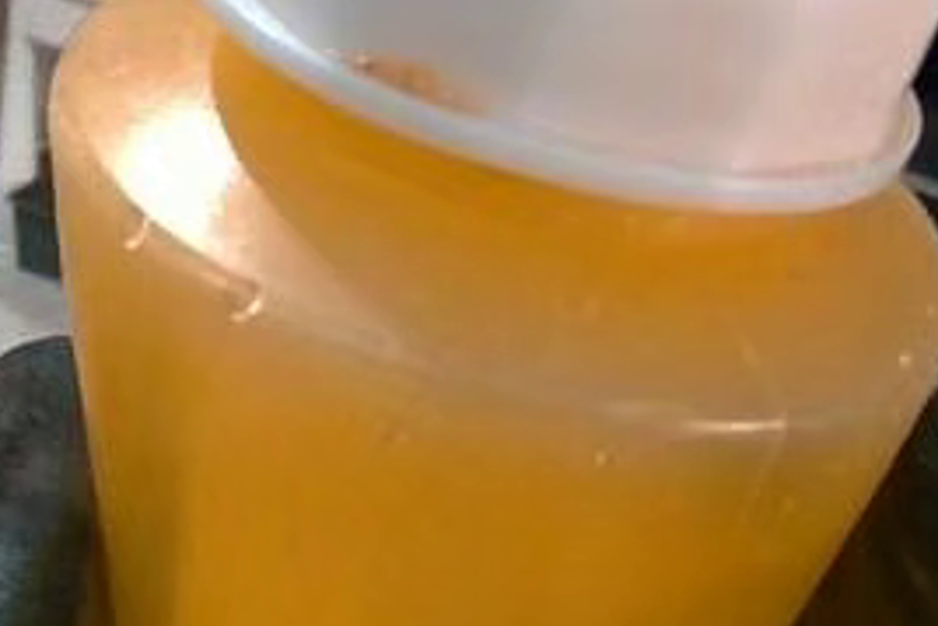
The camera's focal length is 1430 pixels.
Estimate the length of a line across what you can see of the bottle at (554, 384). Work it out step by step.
Real span ~ 4.0 cm
Endpoints: (85, 384), (932, 384)
Apparent span = 932 - 85 = 847 px
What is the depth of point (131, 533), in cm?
6.8
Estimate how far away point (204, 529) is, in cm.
6.5
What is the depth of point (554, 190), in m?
0.061
